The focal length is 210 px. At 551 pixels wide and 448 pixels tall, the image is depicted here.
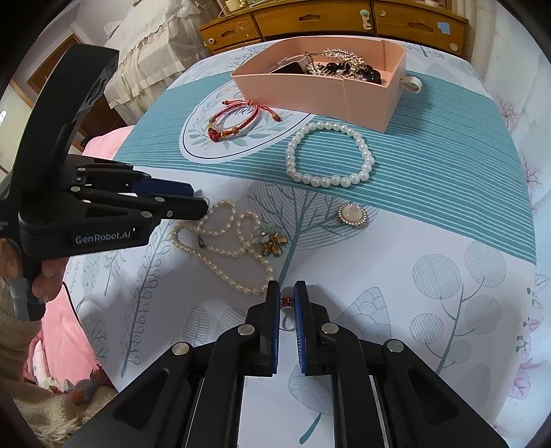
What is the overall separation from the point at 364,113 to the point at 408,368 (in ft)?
0.588

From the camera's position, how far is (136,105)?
124.0cm

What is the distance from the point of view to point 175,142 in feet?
0.796

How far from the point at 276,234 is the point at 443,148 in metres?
0.163

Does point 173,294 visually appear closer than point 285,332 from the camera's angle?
No

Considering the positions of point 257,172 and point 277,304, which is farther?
point 257,172

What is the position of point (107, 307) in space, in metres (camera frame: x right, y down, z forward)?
(-0.216, 0.085, 0.182)

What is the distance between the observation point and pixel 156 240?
0.610 ft

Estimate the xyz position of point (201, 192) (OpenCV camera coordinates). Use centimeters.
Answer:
(-7.8, -4.3, 18.8)

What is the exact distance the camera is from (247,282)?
14.4 centimetres

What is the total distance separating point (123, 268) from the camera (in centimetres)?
19.1

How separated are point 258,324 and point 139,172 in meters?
0.155

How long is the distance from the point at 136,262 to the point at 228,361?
0.188 metres

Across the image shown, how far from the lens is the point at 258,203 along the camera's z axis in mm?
164

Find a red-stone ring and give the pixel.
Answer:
(286, 307)

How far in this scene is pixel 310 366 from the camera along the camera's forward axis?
66mm

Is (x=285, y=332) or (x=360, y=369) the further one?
(x=285, y=332)

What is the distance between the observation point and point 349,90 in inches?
5.27
